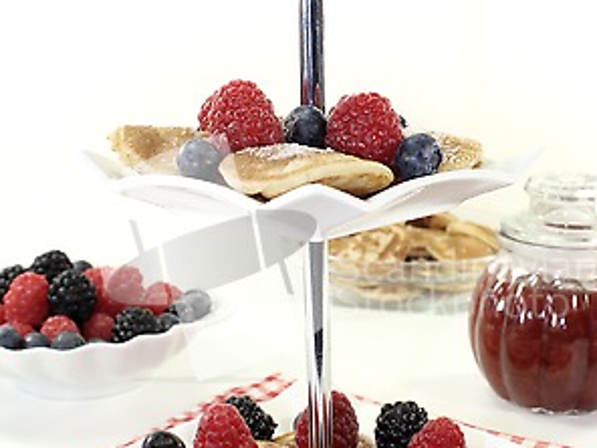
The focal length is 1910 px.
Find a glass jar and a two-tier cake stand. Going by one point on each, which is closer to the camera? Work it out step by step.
Glass jar: at (561, 301), depth ≈ 68.5 cm
Two-tier cake stand: at (313, 200), depth ≈ 48.1 cm
Compare the depths: 48.1 < 68.5
Closer to the camera: two-tier cake stand
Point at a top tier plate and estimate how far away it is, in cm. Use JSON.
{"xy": [315, 196], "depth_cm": 47.8}
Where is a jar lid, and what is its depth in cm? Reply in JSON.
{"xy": [567, 214], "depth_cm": 70.1}
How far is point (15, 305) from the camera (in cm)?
72.0
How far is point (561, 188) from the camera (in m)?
0.70
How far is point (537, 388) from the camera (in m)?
0.70
